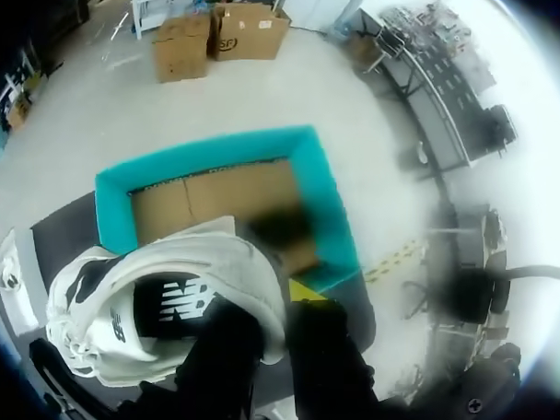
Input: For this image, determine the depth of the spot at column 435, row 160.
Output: 6 feet
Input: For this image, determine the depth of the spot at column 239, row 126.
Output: 4 feet
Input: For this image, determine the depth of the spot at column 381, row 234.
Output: 5 feet
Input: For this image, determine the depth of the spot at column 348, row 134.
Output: 5 feet
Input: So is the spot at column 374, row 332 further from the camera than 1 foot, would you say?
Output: yes
